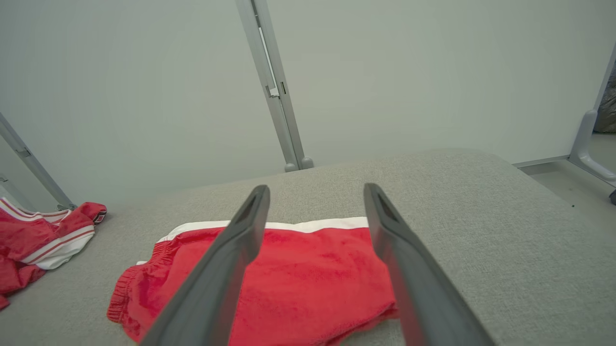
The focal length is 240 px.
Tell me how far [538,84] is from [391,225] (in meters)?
0.895

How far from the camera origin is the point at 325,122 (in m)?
0.734

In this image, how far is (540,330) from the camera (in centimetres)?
18.1

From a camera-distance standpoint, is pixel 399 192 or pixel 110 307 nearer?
pixel 110 307

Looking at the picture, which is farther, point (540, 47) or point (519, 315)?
point (540, 47)

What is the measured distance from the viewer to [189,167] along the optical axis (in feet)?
2.670

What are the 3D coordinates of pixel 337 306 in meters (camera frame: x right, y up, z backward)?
(0.024, -0.112, -0.193)

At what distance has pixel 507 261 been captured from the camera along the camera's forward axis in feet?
0.770

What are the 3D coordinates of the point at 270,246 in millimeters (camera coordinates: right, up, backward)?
(-45, -87, -274)

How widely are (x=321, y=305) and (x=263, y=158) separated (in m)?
0.633

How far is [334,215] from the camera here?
1.102 feet

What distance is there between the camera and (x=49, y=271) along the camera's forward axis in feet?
1.182

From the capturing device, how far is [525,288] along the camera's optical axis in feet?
0.689

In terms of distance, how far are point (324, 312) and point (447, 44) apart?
0.715m

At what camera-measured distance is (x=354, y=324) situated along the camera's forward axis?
0.177 m

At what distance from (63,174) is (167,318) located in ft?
3.931

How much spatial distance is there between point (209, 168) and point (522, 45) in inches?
39.15

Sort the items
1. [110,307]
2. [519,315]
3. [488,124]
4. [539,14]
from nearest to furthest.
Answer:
1. [519,315]
2. [110,307]
3. [539,14]
4. [488,124]

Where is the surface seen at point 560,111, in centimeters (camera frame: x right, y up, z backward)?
(77.5, 18.5, -69.0)

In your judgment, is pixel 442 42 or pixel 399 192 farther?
pixel 442 42

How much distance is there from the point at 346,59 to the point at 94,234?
696 millimetres

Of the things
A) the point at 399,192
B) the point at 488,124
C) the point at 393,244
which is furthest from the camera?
the point at 488,124

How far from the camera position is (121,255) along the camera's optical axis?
0.353 metres
